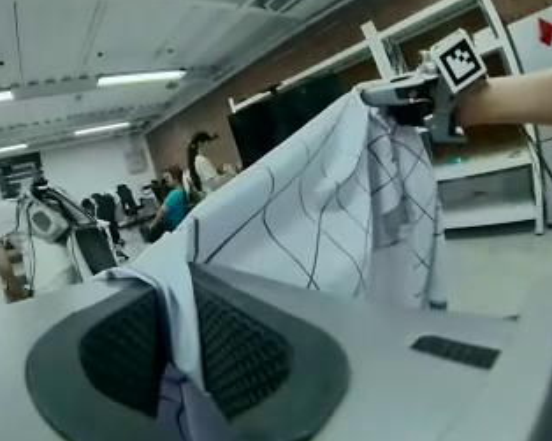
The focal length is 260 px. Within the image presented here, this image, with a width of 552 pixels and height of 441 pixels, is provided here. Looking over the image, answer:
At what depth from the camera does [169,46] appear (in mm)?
2666

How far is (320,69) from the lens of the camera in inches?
96.98

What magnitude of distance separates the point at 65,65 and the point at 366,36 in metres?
3.243

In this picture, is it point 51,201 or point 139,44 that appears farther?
point 139,44

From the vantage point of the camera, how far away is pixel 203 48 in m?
3.024

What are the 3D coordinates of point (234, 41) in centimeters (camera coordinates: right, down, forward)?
(-43.5, -252.8, 321.8)

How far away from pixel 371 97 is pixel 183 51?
3591mm

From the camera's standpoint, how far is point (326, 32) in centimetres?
274.4

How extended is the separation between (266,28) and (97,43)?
89.83 inches

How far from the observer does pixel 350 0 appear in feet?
7.784

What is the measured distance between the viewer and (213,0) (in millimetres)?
1812

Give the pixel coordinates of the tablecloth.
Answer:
[320,192]

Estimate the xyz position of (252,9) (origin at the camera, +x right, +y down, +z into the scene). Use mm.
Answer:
(-86, -2125, 2204)

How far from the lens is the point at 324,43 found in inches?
111.38

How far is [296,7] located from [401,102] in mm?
2786

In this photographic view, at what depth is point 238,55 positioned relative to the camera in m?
3.567
